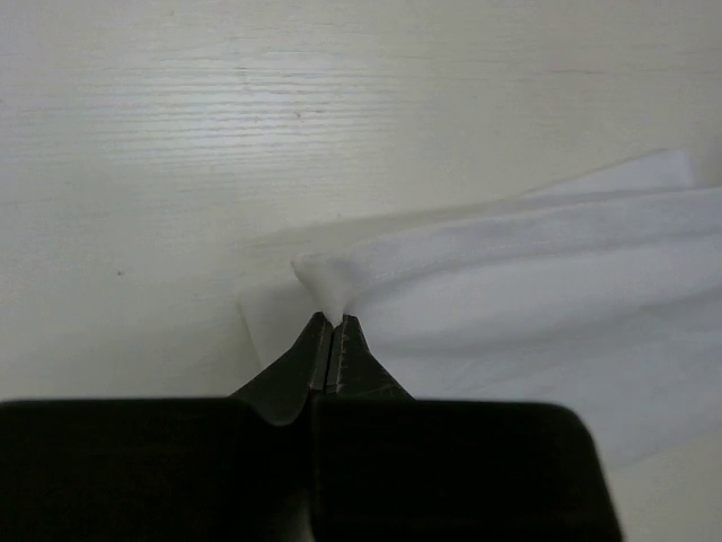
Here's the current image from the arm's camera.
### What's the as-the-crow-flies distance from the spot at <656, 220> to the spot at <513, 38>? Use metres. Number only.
0.140

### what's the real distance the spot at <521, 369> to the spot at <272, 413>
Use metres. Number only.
0.231

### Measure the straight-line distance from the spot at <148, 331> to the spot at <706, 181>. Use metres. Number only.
0.357

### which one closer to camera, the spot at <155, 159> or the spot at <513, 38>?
spot at <155, 159>

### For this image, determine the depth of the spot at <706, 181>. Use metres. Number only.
0.293

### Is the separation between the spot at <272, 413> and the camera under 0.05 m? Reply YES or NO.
NO

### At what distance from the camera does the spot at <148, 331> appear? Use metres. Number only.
0.216

